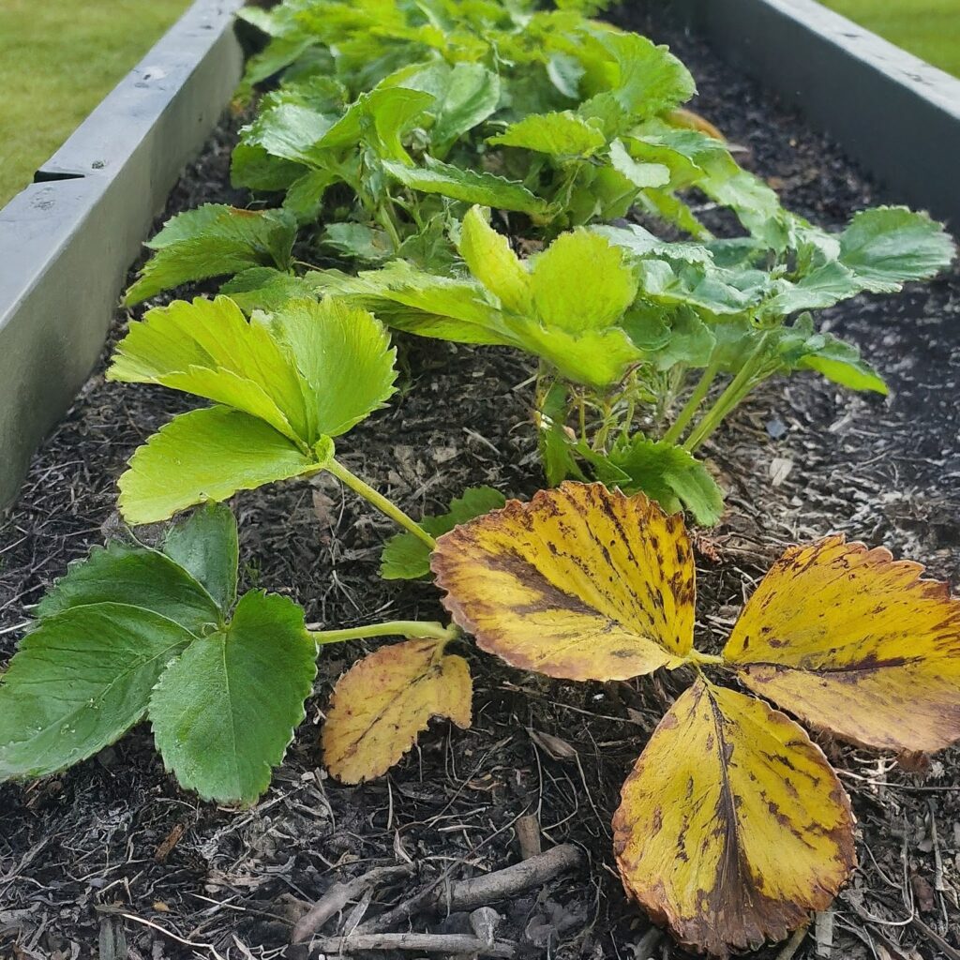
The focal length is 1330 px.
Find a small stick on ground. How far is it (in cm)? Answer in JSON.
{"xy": [483, 886], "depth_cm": 41.2}
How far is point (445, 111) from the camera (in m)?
0.614
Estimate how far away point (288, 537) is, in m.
0.518
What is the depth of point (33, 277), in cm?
52.1
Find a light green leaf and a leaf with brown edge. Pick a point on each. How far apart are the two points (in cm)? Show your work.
Light green leaf: pixel (236, 701), depth ≈ 40.8 cm
Leaf with brown edge: pixel (573, 583), depth ≈ 42.2 cm
Difference across the image ≈ 11.0 cm
Depth difference = 42.2 - 40.8 = 1.4 cm
Distance = √(difference across the image² + depth difference²) = √(11.0² + 1.4²) = 11.1 cm
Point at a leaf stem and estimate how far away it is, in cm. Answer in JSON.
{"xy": [388, 632], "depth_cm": 45.2}
